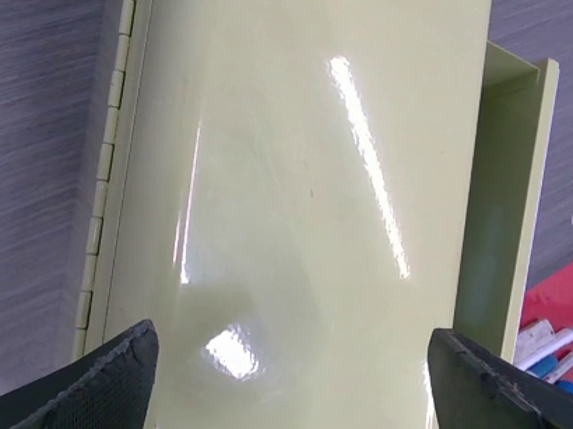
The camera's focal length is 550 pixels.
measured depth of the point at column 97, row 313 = 7.0 in
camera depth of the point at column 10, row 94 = 13.1 in
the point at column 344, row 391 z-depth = 7.8 in
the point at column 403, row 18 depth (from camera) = 8.6 in
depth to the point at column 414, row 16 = 8.7 in
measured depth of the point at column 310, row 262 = 7.6 in
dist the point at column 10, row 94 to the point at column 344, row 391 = 10.4 in
